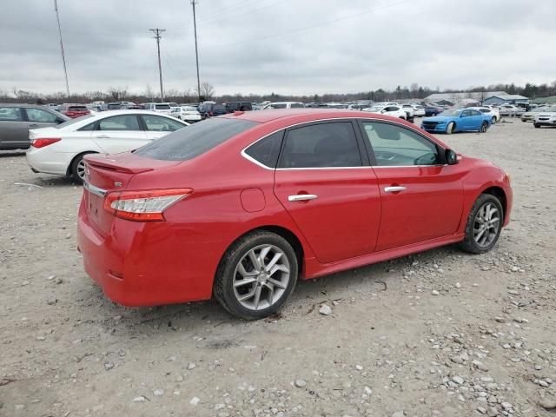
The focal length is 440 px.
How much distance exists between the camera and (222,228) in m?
3.09

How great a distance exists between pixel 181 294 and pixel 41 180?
8101mm

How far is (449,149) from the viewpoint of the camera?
177 inches

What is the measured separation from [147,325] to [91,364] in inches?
22.5

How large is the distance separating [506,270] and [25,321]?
4529 millimetres

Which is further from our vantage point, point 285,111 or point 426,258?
point 426,258

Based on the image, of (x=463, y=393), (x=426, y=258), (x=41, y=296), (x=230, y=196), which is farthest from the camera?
(x=426, y=258)

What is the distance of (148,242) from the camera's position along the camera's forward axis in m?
2.91

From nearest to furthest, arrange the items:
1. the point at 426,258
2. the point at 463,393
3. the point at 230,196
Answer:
the point at 463,393 < the point at 230,196 < the point at 426,258

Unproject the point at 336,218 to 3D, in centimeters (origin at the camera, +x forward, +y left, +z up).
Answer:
(365, -49, -8)

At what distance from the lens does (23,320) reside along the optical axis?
352 cm

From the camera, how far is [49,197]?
311 inches

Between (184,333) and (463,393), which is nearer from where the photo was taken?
(463,393)

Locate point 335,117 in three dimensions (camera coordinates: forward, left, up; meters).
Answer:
(3.88, -0.51, 0.81)

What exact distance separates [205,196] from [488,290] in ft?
9.19

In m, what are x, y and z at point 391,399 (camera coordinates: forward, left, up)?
(2.60, -0.68, -1.14)

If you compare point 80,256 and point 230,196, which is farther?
point 80,256

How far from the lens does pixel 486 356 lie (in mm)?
3021

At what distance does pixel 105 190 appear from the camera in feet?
10.4

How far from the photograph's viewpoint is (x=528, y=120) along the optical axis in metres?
36.7

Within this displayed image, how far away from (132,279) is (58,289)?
1574 mm

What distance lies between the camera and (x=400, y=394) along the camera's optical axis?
2631 mm

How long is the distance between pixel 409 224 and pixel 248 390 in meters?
2.30
